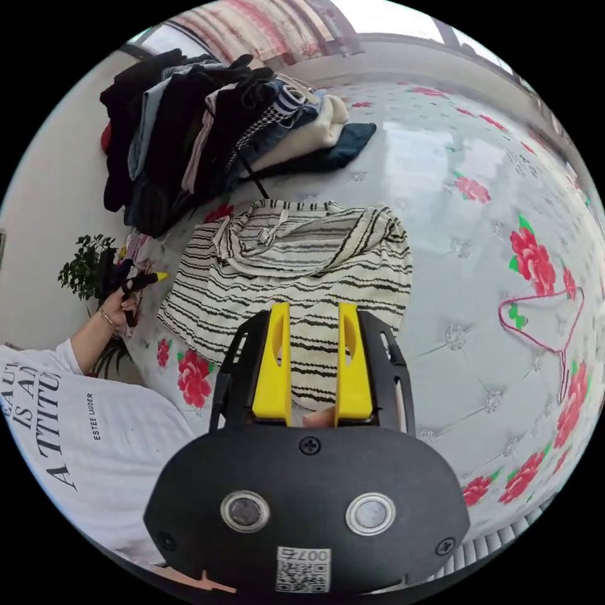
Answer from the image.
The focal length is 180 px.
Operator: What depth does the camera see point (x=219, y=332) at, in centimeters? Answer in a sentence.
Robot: From the viewpoint of this photo, point (x=219, y=332) is 29.5 cm away.
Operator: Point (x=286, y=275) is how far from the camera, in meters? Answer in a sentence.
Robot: Relative to the camera, point (x=286, y=275) sits at a depth of 0.289 m.
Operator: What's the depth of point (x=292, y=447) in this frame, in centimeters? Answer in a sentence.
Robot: Along the camera's viewing axis, point (x=292, y=447) is 4.3 cm out.
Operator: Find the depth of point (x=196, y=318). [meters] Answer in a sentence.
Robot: In this image, the depth of point (x=196, y=318) is roughly 0.331 m.
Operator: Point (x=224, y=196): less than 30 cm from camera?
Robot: No
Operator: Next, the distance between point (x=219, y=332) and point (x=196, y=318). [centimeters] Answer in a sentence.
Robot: Point (x=219, y=332) and point (x=196, y=318) sit about 8.5 cm from each other.
